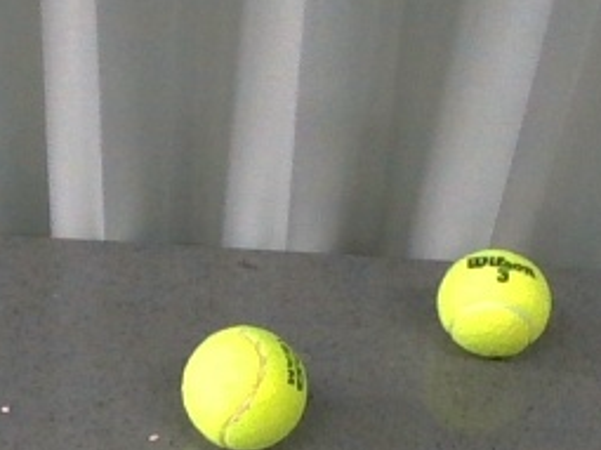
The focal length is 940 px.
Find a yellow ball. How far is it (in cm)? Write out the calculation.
Location: (493, 290)
Edges: (445, 278), (542, 327)
Size in pixels = sqrt((542 - 445)^2 + (327 - 278)^2) = 109 px
Real size ≈ 6.5 cm
Distance from the camera = focal length * real size / size in pixels = 940 * 6.5 / 109 = 56.1 cm
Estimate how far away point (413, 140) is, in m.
0.69
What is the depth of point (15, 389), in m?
0.55
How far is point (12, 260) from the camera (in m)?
0.68
